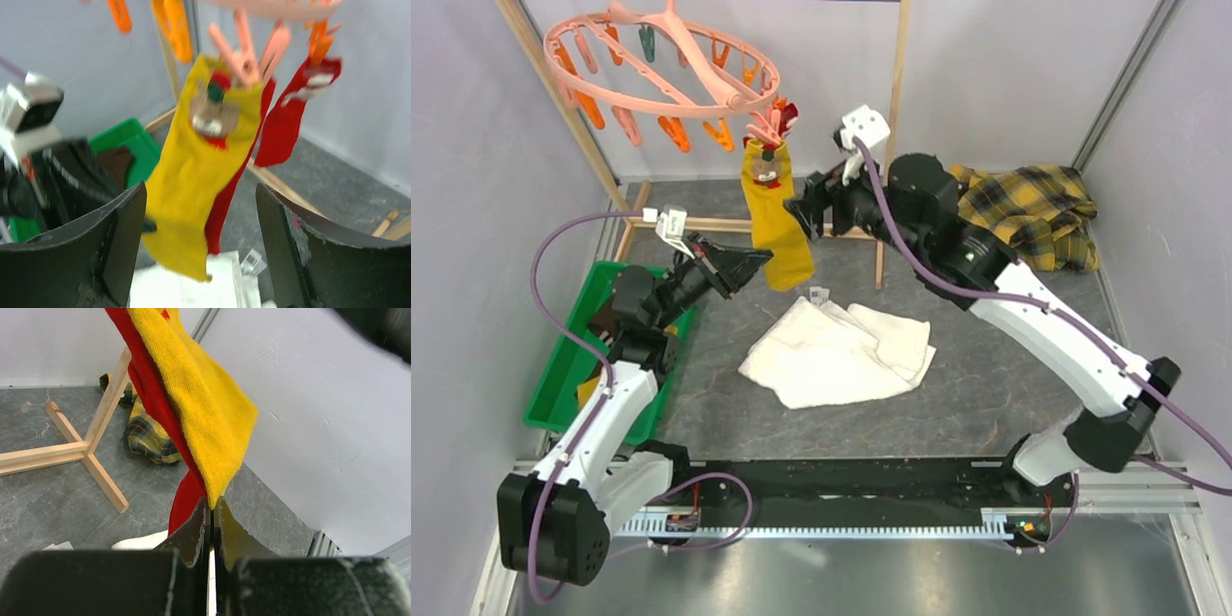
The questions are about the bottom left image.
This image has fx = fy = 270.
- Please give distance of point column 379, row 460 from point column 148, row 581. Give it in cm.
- I'd say 84.4 centimeters.
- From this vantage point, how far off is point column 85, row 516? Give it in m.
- That's 0.451 meters.
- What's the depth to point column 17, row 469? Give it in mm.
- Point column 17, row 469 sits about 428 millimeters away.
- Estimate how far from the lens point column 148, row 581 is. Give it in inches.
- 1.2 inches from the camera.
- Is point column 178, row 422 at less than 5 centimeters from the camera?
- No
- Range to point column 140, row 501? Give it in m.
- About 0.538 meters.
